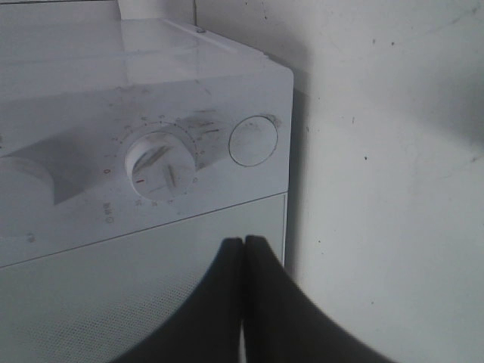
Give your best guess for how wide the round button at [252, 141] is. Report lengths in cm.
Around 3.4 centimetres
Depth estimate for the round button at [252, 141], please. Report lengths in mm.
Around 244 millimetres
